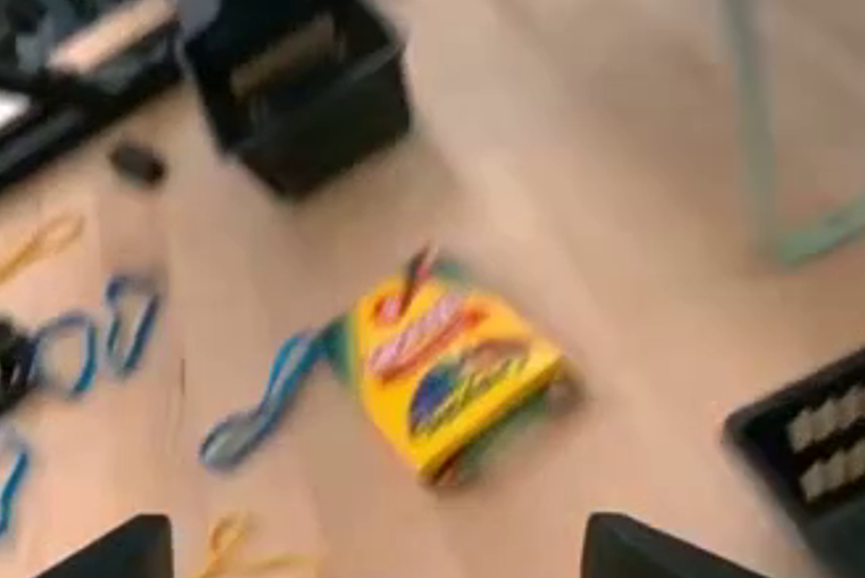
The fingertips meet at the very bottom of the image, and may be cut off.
Prompt: What is the lateral distance, with direction, from the gripper tips to the yellow-green crayon box at pixel [444, 357]?
Response: right: 0.05 metres

Prompt: Tell me how much farther the gripper must advance to line up with the yellow-green crayon box at pixel [444, 357].
Response: about 0.25 metres

